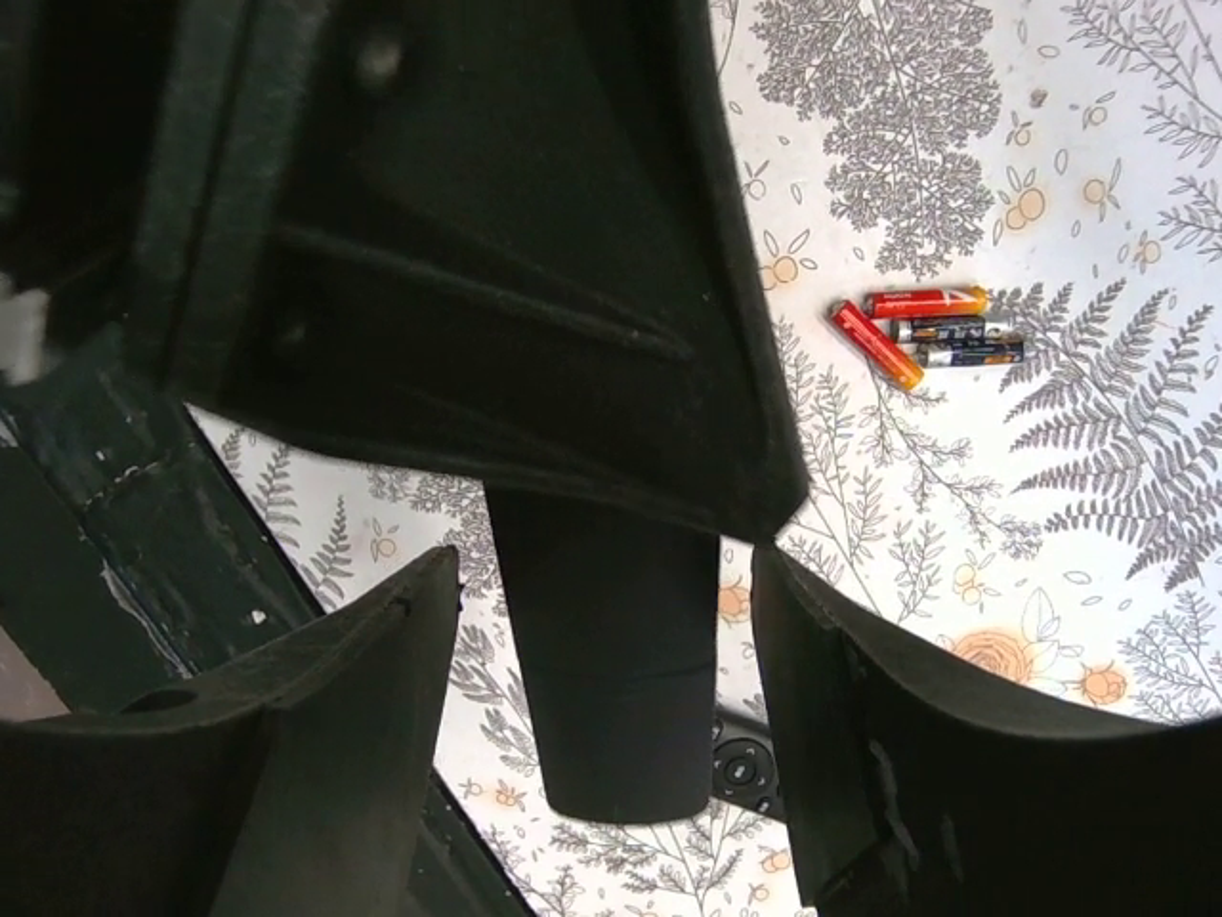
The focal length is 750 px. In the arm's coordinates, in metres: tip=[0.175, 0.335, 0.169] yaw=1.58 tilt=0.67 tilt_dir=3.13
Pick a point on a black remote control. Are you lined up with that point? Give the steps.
Black remote control: at (745, 765)
Going straight down, the gripper lands at: (604, 563)
Error right in the picture ≈ 0.060 m
Error up in the picture ≈ -0.141 m
Picture right, in the arm's axes = (cos(yaw), sin(yaw)) = (cos(1.58), sin(1.58)) = (-0.009, 1.000)
Picture up, in the arm's axes = (-sin(yaw), cos(yaw)) = (-1.000, -0.009)
Move = error right × picture right + error up × picture up = 0.060 × (-0.009, 1.000) + (-0.141) × (-1.000, -0.009) = (0.140, 0.061) m
Goal = tip + move = (0.175, 0.335) + (0.140, 0.061) = (0.315, 0.396) m
Distance to move = √(0.140² + 0.061²) = 0.153 m
Lined up (within 0.02 m)? 0.153 ≥ 0.02, so no
